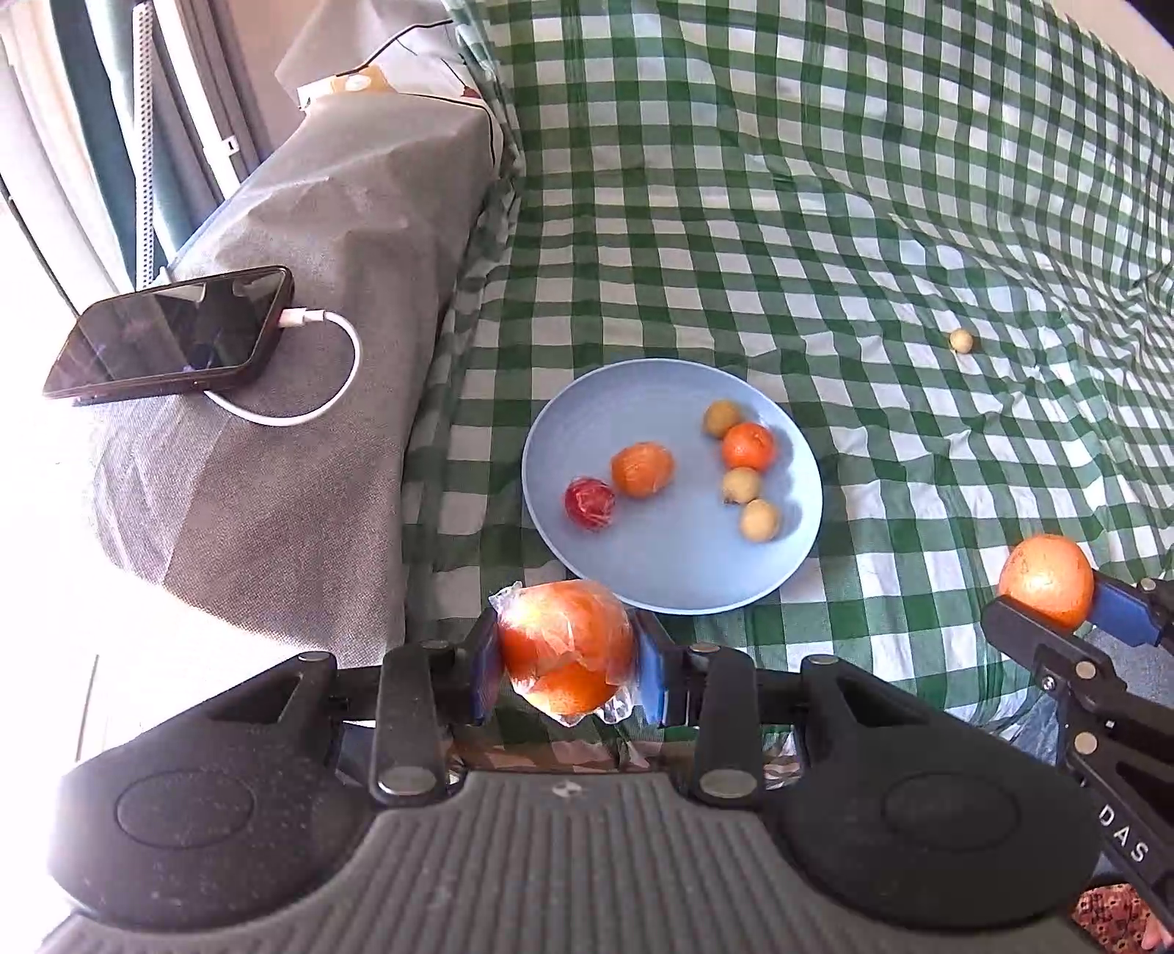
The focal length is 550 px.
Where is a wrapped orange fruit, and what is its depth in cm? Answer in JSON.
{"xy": [642, 469], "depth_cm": 34.0}
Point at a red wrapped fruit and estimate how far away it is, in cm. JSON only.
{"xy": [588, 503], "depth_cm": 33.1}
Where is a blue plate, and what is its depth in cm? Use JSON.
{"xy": [661, 572], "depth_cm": 32.9}
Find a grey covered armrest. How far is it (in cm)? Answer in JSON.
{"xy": [293, 477], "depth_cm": 22.6}
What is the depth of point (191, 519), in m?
0.19
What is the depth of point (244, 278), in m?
0.24
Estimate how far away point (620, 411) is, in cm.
39.1
